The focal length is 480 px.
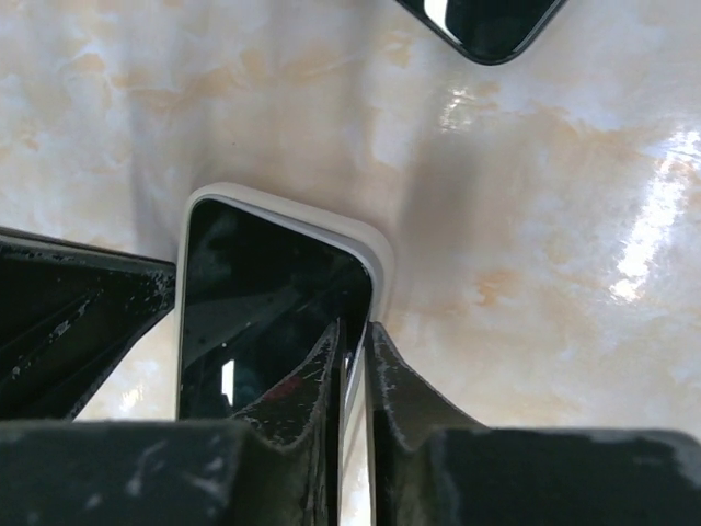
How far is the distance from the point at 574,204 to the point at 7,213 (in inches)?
8.83

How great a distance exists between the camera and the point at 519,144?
13.4 cm

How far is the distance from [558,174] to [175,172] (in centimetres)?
12.9

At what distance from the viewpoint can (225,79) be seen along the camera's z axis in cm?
15.5

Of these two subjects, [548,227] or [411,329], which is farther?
[411,329]

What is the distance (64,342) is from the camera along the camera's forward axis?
14.0 cm

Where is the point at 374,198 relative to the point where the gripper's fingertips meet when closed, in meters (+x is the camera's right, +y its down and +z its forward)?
(0.006, -0.042, 0.004)

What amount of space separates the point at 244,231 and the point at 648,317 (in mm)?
130

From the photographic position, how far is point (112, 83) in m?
0.169

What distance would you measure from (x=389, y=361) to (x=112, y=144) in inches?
5.40

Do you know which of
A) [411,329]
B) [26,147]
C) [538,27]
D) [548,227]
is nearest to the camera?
[538,27]

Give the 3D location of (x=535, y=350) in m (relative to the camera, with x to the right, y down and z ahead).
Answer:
(0.061, 0.029, 0.153)

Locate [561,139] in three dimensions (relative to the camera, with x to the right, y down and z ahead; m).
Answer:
(0.059, -0.034, 0.130)

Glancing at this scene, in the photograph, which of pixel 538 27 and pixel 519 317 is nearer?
pixel 538 27

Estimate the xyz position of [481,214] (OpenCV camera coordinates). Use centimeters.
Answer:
(4.0, -1.5, 14.4)

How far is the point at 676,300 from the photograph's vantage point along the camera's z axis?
13.4cm

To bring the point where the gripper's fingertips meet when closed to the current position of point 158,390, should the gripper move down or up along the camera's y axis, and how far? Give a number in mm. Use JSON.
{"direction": "down", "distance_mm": 36}

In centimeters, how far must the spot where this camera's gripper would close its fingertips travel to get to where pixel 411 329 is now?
2.5

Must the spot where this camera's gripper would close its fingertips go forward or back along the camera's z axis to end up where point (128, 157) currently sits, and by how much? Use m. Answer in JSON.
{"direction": "forward", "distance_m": 0.029}

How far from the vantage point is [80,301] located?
144mm

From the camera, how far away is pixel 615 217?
132 mm

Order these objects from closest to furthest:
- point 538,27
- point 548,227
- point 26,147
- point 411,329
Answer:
point 538,27 → point 548,227 → point 411,329 → point 26,147

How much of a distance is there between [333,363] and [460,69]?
0.088m

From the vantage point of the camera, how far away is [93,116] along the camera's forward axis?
17.6 cm

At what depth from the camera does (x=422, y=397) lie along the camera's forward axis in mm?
86

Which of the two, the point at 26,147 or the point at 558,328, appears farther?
the point at 26,147
